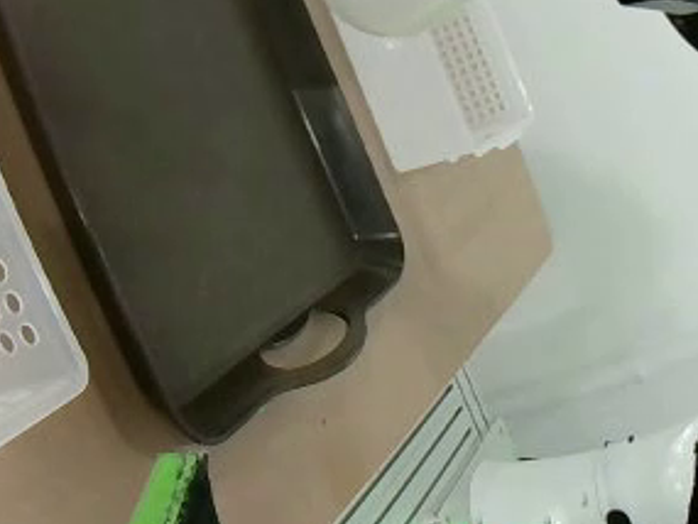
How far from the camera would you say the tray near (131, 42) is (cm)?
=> 47.4 cm
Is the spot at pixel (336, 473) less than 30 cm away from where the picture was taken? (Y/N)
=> N
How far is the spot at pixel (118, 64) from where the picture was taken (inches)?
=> 18.1 in
